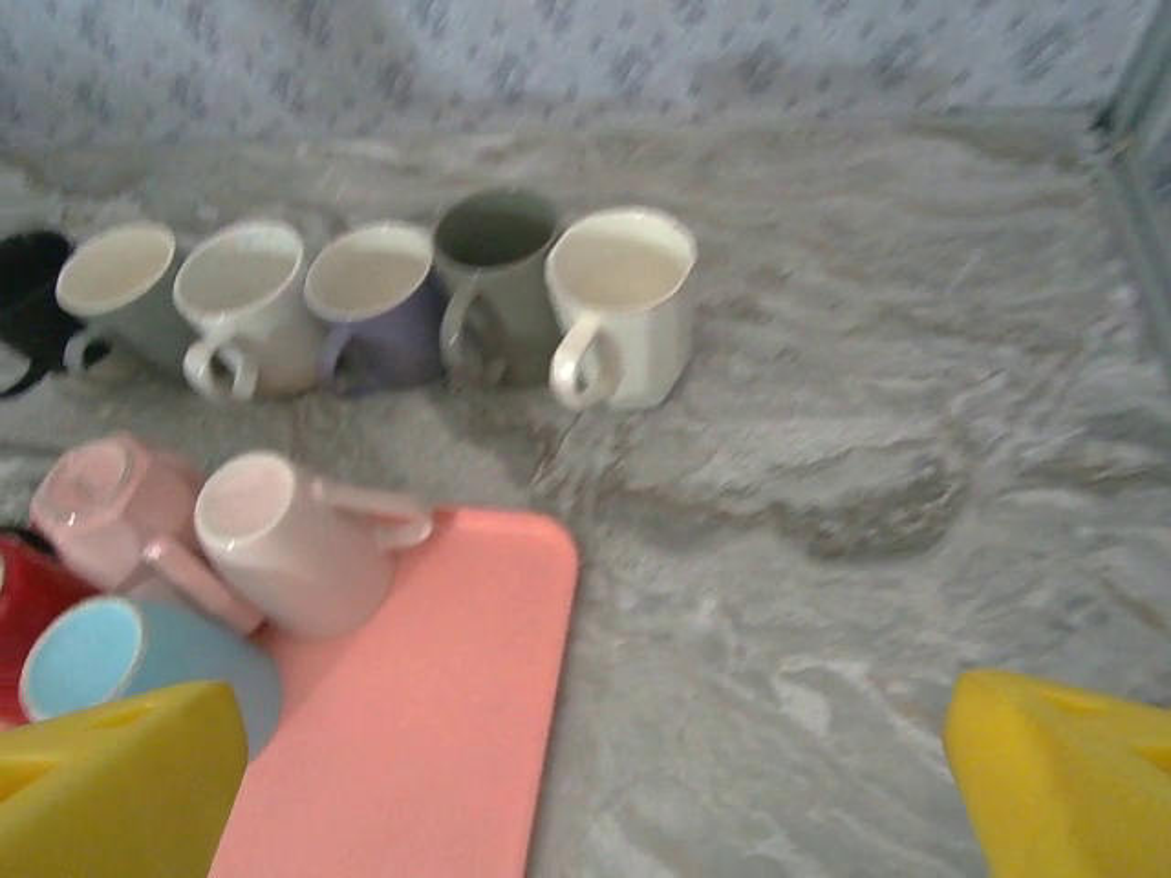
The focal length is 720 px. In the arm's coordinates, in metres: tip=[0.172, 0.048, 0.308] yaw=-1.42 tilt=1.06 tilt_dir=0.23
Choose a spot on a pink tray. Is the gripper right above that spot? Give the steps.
Pink tray: pixel (405, 758)
Where the gripper would land: (680, 873)
Error right in the image ≈ -0.139 m
Error up in the image ≈ 0.055 m
Image right, in the arm's axes = (cos(yaw), sin(yaw)) = (cos(-1.42), sin(-1.42)) = (0.150, -0.989)
Image up, in the arm's axes = (-sin(yaw), cos(yaw)) = (0.989, 0.150)
Move = error right × image right + error up × image up = -0.139 × (0.150, -0.989) + 0.055 × (0.989, 0.150) = (0.034, 0.146) m
Target = tip + move = (0.172, 0.048) + (0.034, 0.146) = (0.206, 0.194) m
Length of the move = √(0.034² + 0.146²) = 0.150 m
Lined up (within 0.02 m)? 0.150 ≥ 0.02, so no
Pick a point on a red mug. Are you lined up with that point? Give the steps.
Red mug: pixel (39, 589)
Where the gripper would land: (680, 873)
Error right in the image ≈ -0.331 m
Error up in the image ≈ 0.131 m
Image right, in the arm's axes = (cos(yaw), sin(yaw)) = (cos(-1.42), sin(-1.42)) = (0.150, -0.989)
Image up, in the arm's axes = (-sin(yaw), cos(yaw)) = (0.989, 0.150)
Move = error right × image right + error up × image up = -0.331 × (0.150, -0.989) + 0.131 × (0.989, 0.150) = (0.080, 0.347) m
Target = tip + move = (0.172, 0.048) + (0.080, 0.347) = (0.252, 0.395) m
Length of the move = √(0.080² + 0.347²) = 0.356 m
Lined up (within 0.02 m)? 0.356 ≥ 0.02, so no
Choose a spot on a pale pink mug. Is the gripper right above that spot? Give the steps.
Pale pink mug: pixel (116, 502)
Where the gripper would land: (680, 873)
Error right in the image ≈ -0.264 m
Error up in the image ≈ 0.155 m
Image right, in the arm's axes = (cos(yaw), sin(yaw)) = (cos(-1.42), sin(-1.42)) = (0.150, -0.989)
Image up, in the arm's axes = (-sin(yaw), cos(yaw)) = (0.989, 0.150)
Move = error right × image right + error up × image up = -0.264 × (0.150, -0.989) + 0.155 × (0.989, 0.150) = (0.114, 0.284) m
Target = tip + move = (0.172, 0.048) + (0.114, 0.284) = (0.286, 0.332) m
Length of the move = √(0.114² + 0.284²) = 0.306 m
Lined up (within 0.02 m)? 0.306 ≥ 0.02, so no
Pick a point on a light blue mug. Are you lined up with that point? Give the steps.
Light blue mug: pixel (112, 648)
Where the gripper would land: (680, 873)
Error right in the image ≈ -0.244 m
Error up in the image ≈ 0.084 m
Image right, in the arm's axes = (cos(yaw), sin(yaw)) = (cos(-1.42), sin(-1.42)) = (0.150, -0.989)
Image up, in the arm's axes = (-sin(yaw), cos(yaw)) = (0.989, 0.150)
Move = error right × image right + error up × image up = -0.244 × (0.150, -0.989) + 0.084 × (0.989, 0.150) = (0.046, 0.254) m
Target = tip + move = (0.172, 0.048) + (0.046, 0.254) = (0.218, 0.302) m
Length of the move = √(0.046² + 0.254²) = 0.258 m
Lined up (within 0.02 m)? 0.258 ≥ 0.02, so no
